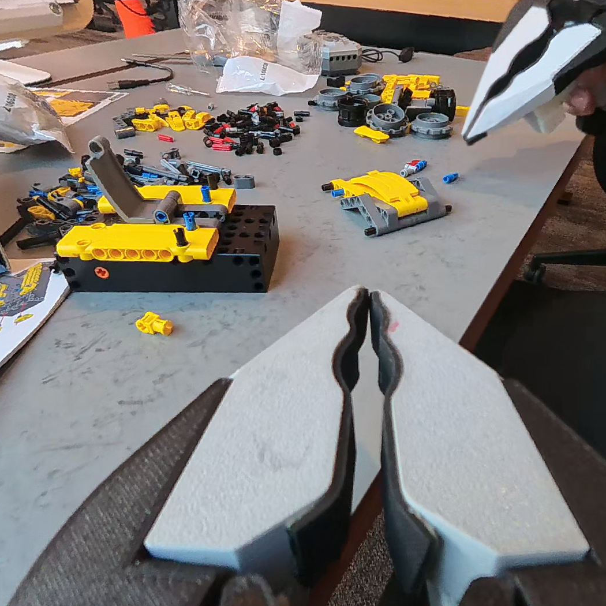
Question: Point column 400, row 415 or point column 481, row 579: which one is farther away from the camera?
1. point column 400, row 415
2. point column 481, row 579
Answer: 1. point column 400, row 415

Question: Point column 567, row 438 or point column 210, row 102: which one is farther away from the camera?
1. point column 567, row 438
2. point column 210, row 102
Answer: 2. point column 210, row 102

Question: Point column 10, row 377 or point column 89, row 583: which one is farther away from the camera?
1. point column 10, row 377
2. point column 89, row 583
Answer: 1. point column 10, row 377

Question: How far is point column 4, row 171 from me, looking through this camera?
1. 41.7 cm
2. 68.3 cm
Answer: 1. 41.7 cm

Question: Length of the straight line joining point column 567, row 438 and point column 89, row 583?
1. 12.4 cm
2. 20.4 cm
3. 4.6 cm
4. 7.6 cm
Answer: 4. 7.6 cm

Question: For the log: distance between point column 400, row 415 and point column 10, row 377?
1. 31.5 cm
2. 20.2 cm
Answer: 2. 20.2 cm

